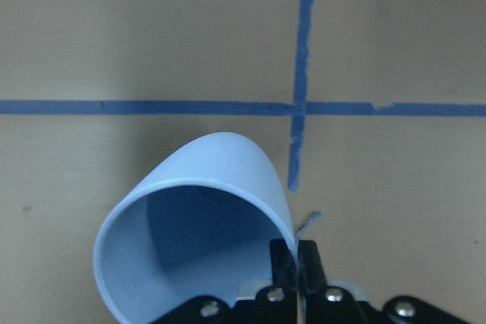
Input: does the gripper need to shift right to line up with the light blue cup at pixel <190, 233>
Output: No.
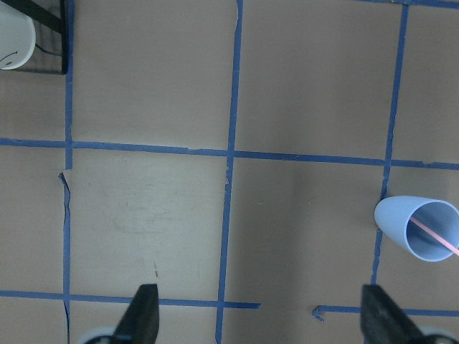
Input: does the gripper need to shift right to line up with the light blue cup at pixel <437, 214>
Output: Yes.
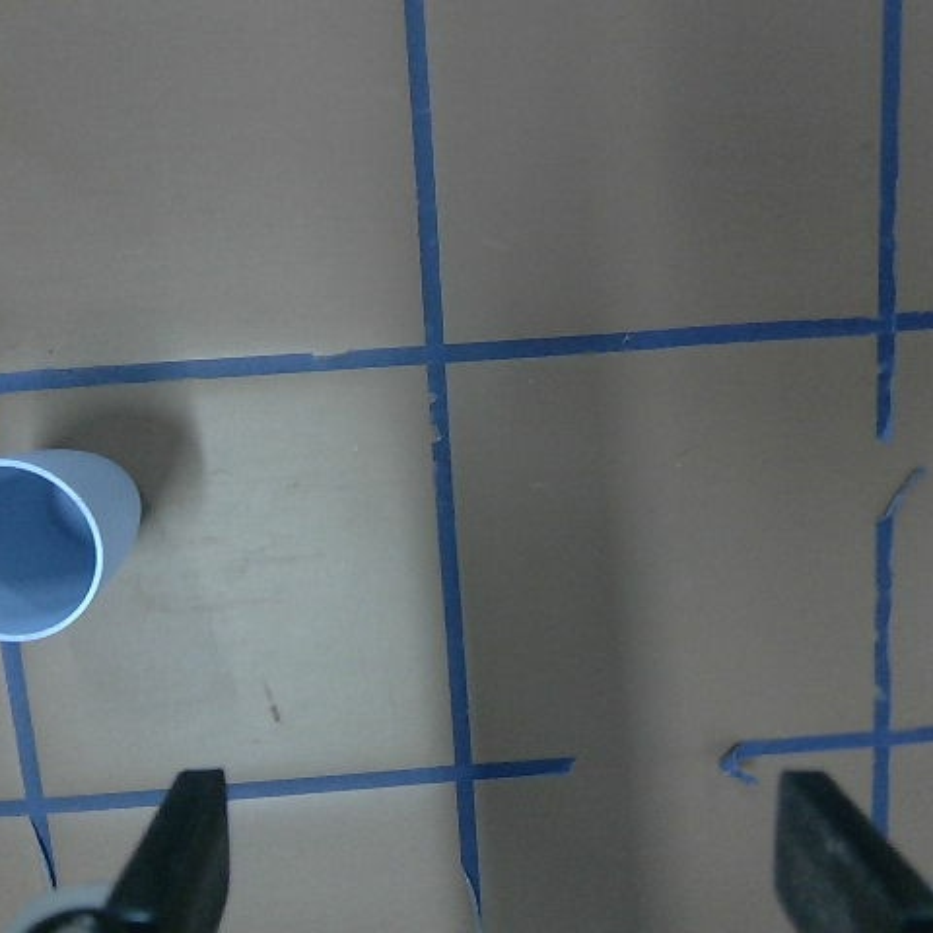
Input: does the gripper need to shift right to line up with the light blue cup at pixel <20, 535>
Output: No.
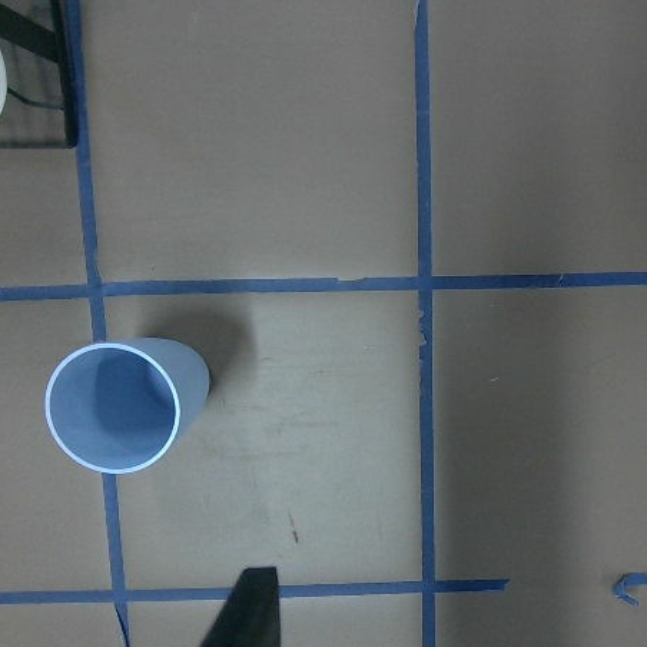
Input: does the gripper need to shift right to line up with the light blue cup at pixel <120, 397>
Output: No.
